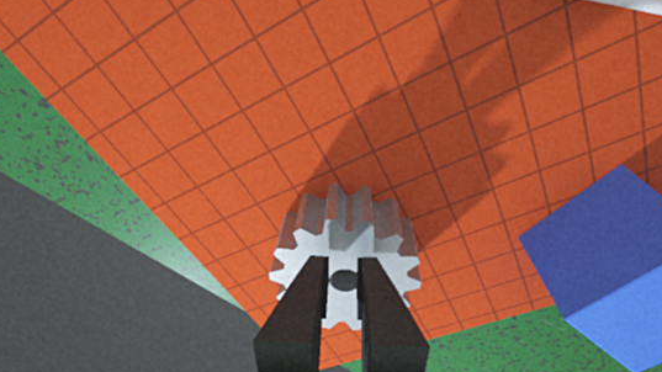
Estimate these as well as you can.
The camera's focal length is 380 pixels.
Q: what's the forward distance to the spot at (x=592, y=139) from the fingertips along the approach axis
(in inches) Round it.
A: Something like 1 inch.
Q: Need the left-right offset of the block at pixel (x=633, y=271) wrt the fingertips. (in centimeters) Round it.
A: Maybe 9 centimeters to the right.
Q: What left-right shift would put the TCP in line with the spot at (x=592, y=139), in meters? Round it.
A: 0.09 meters to the right.
